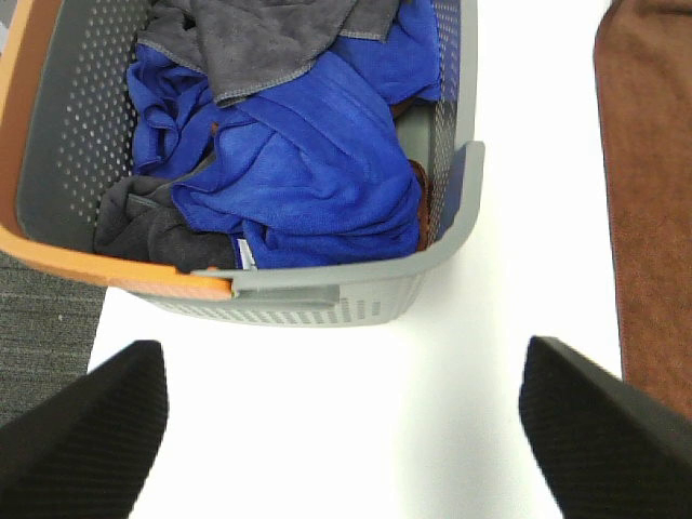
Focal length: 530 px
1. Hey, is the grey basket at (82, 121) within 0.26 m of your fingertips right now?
No.
